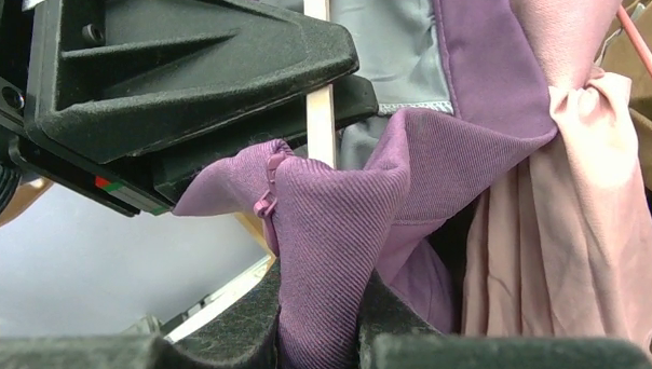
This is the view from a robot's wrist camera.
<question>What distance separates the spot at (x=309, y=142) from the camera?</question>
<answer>126 mm</answer>
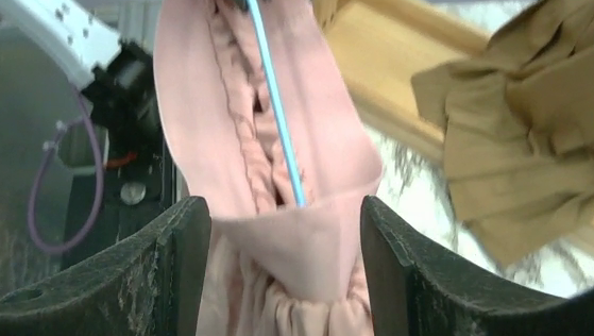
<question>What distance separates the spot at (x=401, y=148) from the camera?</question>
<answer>636 mm</answer>
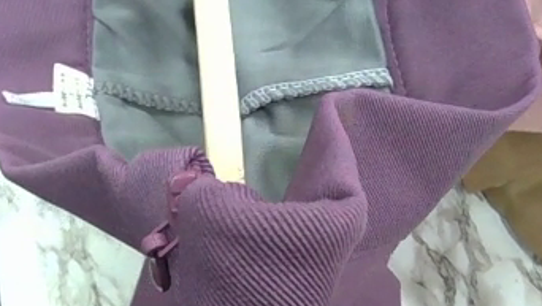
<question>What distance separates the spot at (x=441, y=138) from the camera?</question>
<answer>134 mm</answer>
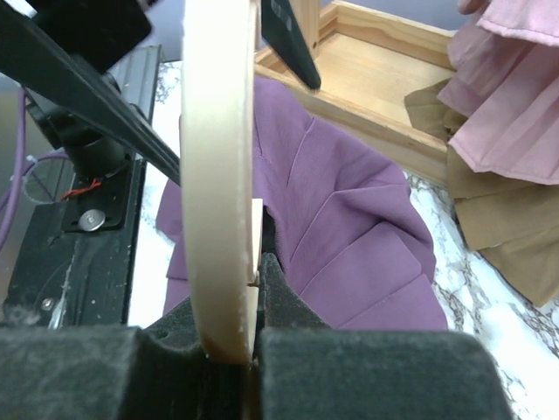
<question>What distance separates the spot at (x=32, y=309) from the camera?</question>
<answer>361 mm</answer>
